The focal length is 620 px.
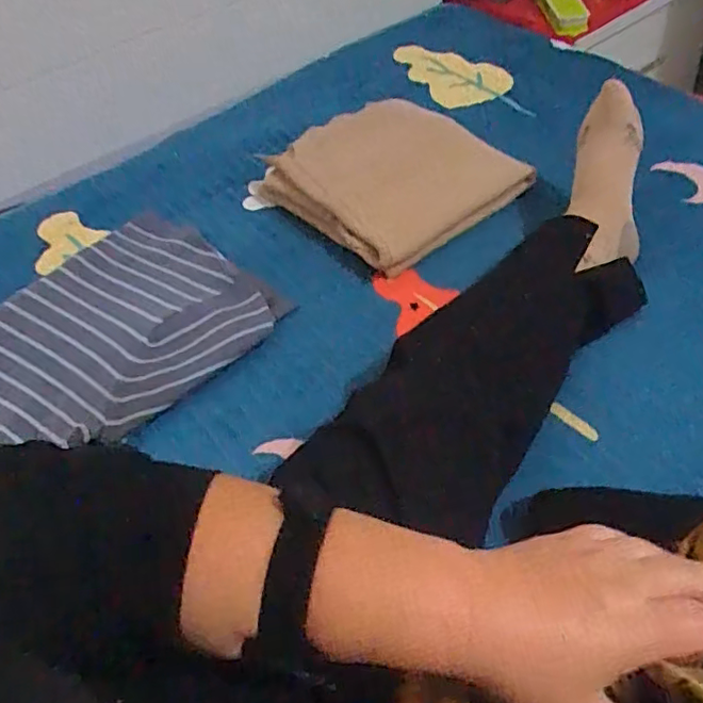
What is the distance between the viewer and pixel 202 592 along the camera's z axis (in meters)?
0.276

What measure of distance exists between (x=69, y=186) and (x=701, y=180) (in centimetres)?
82.2

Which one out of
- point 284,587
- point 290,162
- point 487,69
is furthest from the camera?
point 487,69

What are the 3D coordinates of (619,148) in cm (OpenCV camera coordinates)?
(27.9, -21.1, 61.6)

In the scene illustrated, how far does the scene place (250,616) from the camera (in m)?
0.282

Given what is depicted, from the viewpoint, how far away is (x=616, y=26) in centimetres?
104.3

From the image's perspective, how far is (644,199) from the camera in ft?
2.287

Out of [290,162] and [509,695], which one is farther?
[290,162]

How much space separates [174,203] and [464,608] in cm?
71.4

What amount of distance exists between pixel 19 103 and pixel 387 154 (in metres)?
0.510

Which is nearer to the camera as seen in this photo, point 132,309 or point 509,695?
point 509,695

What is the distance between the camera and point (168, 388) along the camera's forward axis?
2.010 ft

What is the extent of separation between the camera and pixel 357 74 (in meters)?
0.946

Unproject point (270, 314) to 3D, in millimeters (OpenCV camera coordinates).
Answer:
(-84, -39, 663)

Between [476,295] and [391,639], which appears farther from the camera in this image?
[476,295]

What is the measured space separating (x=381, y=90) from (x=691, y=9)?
656 mm

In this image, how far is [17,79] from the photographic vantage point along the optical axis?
0.827m

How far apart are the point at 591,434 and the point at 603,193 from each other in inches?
10.46

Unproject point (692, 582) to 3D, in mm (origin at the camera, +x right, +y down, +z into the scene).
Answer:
(164, 110, 286)

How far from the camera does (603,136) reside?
62.8cm

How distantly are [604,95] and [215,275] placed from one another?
0.466 meters

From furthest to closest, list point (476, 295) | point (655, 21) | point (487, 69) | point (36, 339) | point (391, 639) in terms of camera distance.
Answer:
point (655, 21), point (487, 69), point (36, 339), point (476, 295), point (391, 639)

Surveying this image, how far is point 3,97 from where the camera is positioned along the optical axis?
33.03 inches
